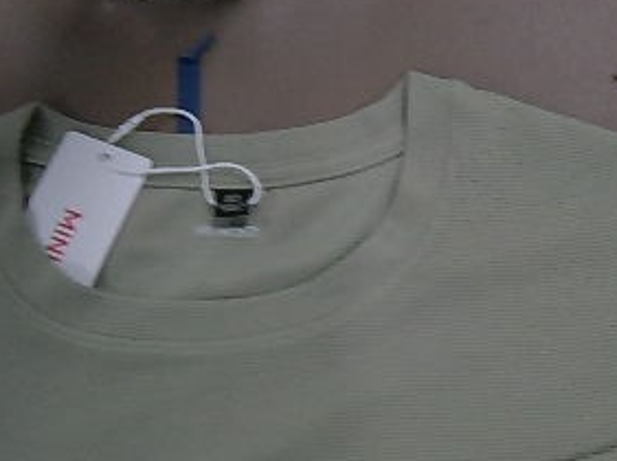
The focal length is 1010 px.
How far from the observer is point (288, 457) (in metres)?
0.397

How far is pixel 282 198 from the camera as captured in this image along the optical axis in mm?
434

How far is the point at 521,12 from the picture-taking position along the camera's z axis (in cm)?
45.4

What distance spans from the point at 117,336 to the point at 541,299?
173 millimetres

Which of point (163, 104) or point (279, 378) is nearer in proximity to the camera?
point (279, 378)

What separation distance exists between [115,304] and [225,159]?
0.077 meters

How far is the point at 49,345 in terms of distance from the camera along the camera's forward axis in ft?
1.380

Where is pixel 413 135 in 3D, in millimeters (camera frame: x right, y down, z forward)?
(45, -41, 437)

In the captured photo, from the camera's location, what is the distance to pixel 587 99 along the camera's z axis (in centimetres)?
43.7

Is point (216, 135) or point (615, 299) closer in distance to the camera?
point (615, 299)

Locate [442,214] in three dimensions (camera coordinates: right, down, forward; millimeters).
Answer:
(56, -7, 425)

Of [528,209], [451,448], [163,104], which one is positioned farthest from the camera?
[163,104]

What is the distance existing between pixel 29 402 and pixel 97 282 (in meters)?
0.056

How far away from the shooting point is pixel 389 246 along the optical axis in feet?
1.384

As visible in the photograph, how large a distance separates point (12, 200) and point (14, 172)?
0.042ft

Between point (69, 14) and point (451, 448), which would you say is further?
point (69, 14)

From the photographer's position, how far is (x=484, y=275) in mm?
414

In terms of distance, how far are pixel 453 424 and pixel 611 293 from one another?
0.085 meters

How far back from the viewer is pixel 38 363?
41.9 centimetres

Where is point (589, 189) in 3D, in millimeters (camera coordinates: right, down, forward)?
(118, -17, 423)

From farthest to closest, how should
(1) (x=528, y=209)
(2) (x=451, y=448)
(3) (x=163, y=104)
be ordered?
(3) (x=163, y=104) → (1) (x=528, y=209) → (2) (x=451, y=448)

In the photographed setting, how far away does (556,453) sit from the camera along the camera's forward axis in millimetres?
388

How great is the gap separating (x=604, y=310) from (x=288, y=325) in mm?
129
